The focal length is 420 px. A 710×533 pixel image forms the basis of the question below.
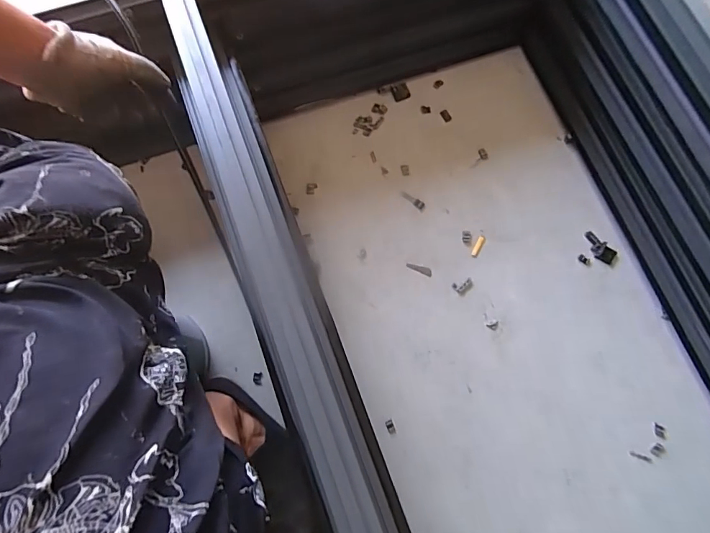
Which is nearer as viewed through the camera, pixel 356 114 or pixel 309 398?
pixel 309 398

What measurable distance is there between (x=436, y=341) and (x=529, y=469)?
0.728 ft

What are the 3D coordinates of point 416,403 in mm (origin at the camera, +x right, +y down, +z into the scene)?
(91, 201, 612)

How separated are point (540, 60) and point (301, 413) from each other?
0.707 meters

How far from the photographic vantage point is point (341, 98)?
0.724m

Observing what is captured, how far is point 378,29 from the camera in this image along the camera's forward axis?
652mm

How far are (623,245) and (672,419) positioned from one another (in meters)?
0.271

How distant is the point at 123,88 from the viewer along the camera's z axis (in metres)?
0.423

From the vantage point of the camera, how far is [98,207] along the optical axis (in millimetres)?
284

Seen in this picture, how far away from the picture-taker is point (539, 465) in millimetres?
604

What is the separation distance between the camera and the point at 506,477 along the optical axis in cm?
59.9

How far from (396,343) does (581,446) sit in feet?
1.006

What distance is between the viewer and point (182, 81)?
1.799 ft

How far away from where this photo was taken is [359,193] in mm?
693

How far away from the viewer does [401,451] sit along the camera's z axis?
596 millimetres

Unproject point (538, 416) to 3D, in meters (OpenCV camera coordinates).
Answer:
(0.271, 0.222, 0.615)

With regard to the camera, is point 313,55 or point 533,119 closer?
point 313,55

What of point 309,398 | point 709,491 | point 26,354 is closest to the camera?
point 26,354

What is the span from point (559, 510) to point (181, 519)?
577mm

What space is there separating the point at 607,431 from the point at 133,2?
85.1 cm

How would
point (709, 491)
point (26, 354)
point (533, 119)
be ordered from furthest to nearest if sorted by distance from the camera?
point (533, 119), point (709, 491), point (26, 354)

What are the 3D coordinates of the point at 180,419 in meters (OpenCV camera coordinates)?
(-0.108, 0.095, 0.259)

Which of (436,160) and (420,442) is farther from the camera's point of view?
(436,160)
